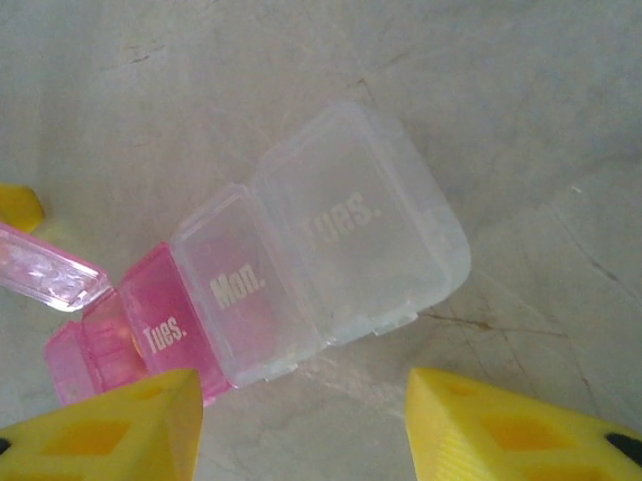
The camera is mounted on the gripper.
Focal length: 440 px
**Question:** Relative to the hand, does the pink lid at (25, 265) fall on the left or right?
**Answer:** That's left.

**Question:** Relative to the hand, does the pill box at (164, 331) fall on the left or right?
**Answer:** That's left.

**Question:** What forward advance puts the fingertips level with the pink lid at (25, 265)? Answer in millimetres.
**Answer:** 47 mm ahead.

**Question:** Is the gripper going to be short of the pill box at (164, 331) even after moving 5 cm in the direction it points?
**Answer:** No

